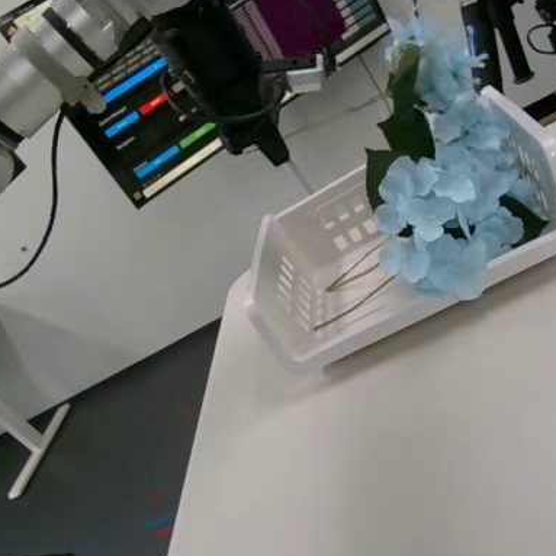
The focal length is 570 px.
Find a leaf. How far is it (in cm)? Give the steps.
Location: (411, 132)
Opposite edges: (397, 112), (420, 157)
Size in pixels = √((420 − 397)² + (157 − 112)²) = 51 px
True size ≈ 5.1 cm
Depth = focal length × true size / size in pixels = 570 × 5.1 / 51 = 57.0 cm
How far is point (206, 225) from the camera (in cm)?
262.1
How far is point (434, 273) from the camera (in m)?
0.575
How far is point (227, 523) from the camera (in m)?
0.562
